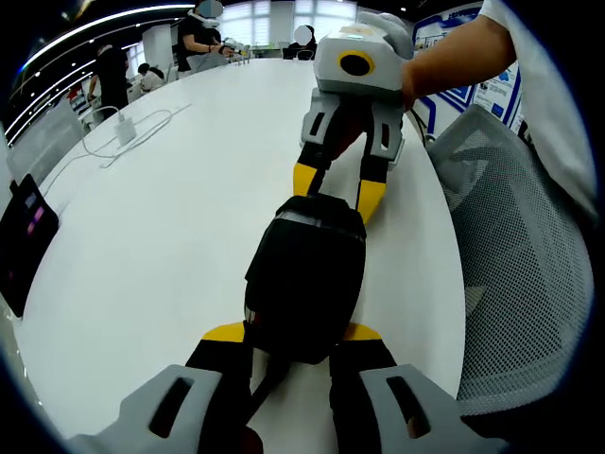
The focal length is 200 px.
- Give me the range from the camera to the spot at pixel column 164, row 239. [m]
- Estimated at 0.164m.
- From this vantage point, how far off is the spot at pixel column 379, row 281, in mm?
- About 155mm from the camera.
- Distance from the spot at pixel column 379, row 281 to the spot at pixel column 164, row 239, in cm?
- ~20.3cm
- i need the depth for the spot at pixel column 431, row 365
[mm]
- The camera is 109mm from the spot at pixel column 431, row 365.
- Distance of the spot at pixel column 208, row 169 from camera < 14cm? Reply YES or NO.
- NO
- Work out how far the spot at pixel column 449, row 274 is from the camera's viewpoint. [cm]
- About 16.0cm from the camera.
